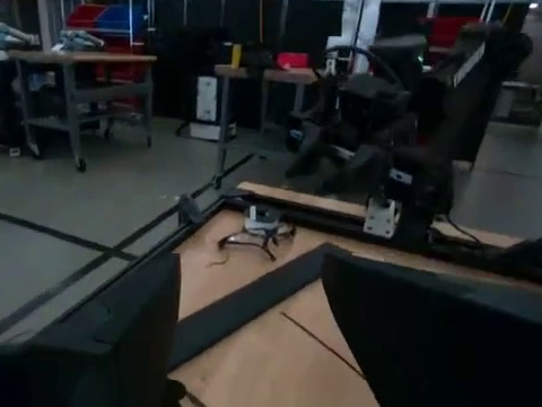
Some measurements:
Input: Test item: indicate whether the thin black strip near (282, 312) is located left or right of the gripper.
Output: right
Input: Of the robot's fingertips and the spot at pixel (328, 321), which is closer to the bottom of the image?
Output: The spot at pixel (328, 321)
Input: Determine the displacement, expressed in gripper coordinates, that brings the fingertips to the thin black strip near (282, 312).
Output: Right 6.5 cm / down 23.5 cm / forward 30.1 cm
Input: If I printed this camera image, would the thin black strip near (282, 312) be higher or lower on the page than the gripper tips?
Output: Lower
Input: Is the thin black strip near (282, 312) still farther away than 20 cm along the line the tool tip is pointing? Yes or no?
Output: Yes
